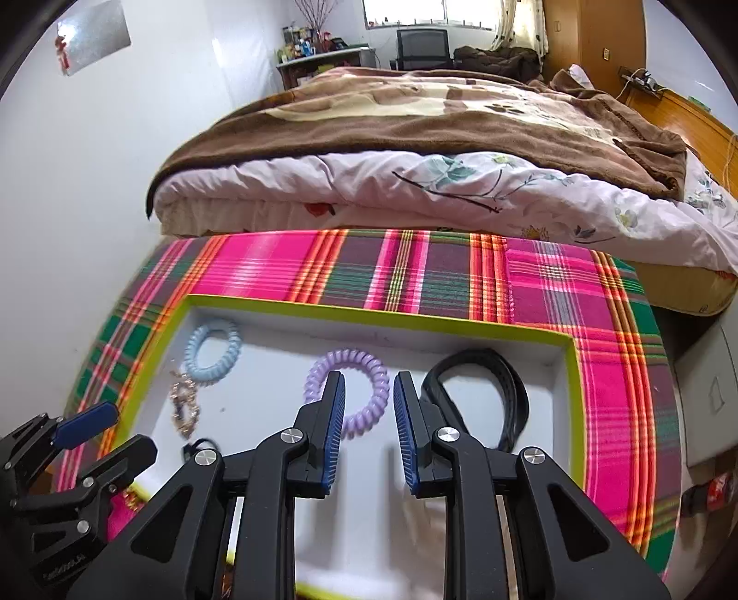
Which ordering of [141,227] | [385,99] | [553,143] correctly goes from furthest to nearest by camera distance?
[141,227] > [385,99] > [553,143]

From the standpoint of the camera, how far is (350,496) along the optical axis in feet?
0.423

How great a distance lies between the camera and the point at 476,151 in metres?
0.456

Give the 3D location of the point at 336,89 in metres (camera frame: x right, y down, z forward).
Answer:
(-0.113, -0.800, 0.800)

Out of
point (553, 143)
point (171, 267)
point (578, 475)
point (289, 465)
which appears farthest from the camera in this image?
point (553, 143)

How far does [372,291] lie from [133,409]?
0.207m

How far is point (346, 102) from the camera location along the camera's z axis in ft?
2.264

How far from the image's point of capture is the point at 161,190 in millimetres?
550

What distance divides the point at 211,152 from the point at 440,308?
2.270ft

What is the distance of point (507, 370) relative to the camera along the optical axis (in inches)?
5.70

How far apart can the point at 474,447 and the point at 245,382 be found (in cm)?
15.7

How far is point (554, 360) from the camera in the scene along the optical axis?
0.144 m

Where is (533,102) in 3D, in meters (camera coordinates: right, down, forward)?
(0.686, -0.851, 0.778)

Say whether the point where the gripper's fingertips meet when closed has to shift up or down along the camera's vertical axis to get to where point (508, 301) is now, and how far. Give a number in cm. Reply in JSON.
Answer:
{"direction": "up", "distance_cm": 4.3}

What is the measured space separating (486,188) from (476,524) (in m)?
0.471

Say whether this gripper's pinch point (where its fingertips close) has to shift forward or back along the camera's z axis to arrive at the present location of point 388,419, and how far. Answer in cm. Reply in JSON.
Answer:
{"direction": "forward", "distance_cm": 2.4}

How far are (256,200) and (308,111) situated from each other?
36.6cm

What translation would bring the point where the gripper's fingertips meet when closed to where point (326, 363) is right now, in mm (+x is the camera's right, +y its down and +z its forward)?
(-26, -4, 44)

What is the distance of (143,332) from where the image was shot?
22.6 cm

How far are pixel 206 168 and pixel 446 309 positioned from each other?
0.646 metres

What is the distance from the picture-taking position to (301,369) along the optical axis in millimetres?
180

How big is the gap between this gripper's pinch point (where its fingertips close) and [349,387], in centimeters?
4.2

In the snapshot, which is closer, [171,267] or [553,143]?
[171,267]

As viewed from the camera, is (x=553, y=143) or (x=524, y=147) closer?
(x=524, y=147)

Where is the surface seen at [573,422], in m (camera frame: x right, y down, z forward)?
(0.109, 0.059, 0.111)

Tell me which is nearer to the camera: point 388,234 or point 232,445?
point 232,445

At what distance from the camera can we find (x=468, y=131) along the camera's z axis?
529mm
